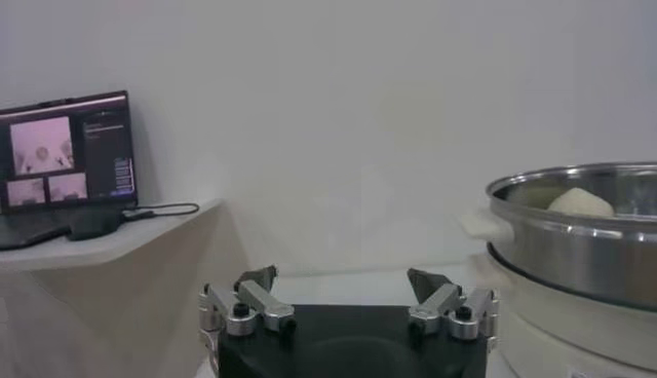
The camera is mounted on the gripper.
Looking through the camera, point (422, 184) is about 71.0 cm away.
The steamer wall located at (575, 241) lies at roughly 29.3 cm from the camera.
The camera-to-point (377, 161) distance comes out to 71.5 cm.
